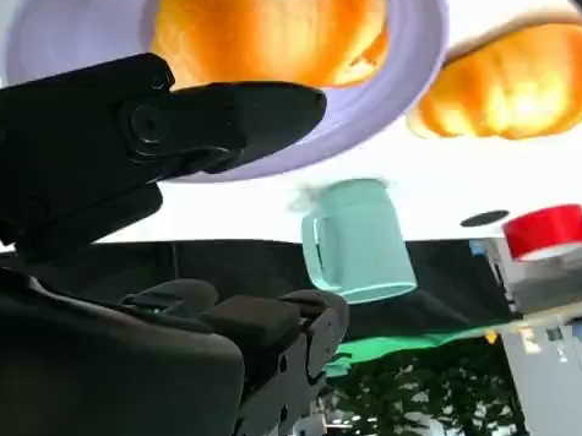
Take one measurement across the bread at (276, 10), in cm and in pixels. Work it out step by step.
Actual size ≈ 8.4 cm
Edges: (160, 8), (385, 12)
Apparent size = sqrt((385 - 160)^2 + (12 - 8)^2) = 225 px
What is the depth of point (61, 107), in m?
0.072
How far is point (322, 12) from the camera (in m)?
0.166
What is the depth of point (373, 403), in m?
4.135
